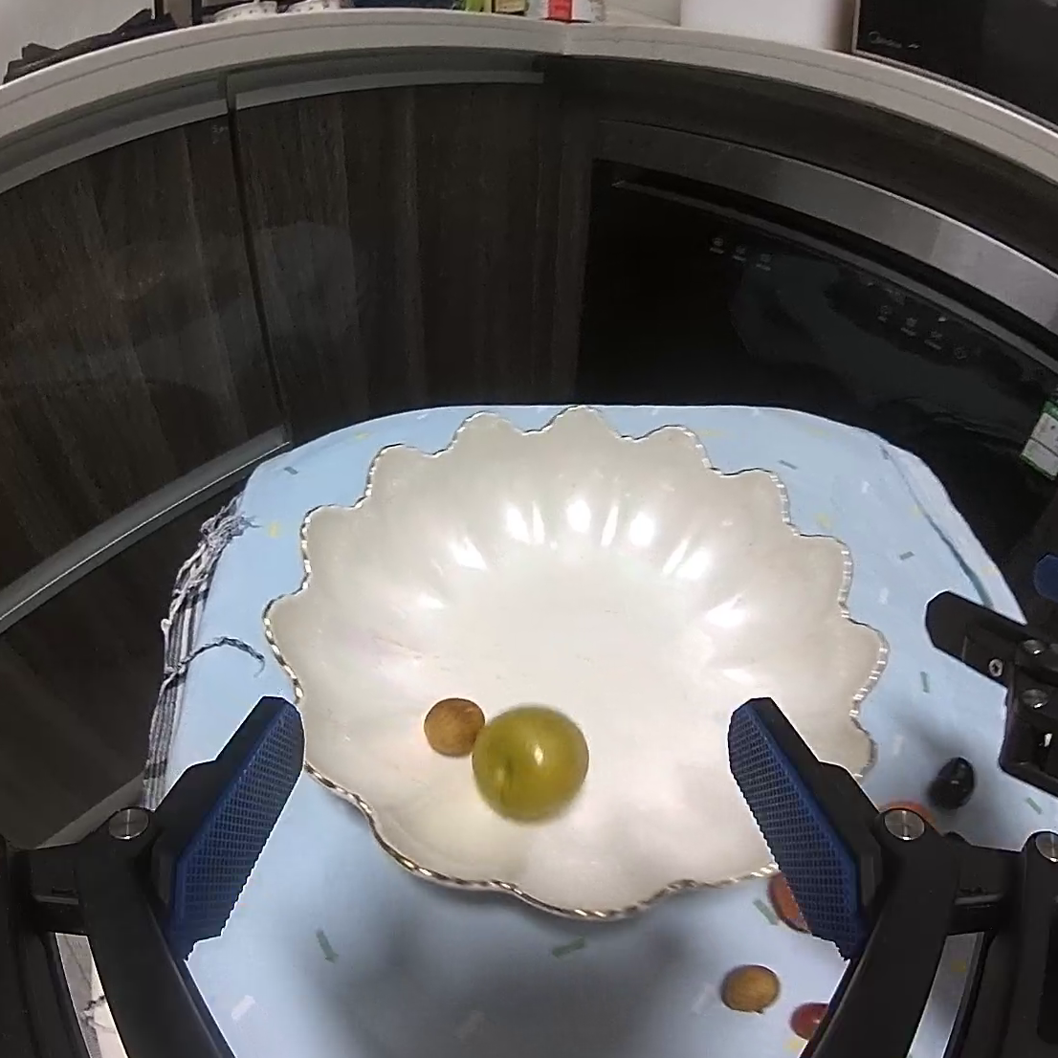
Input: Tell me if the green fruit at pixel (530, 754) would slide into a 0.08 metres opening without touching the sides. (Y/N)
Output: Y.
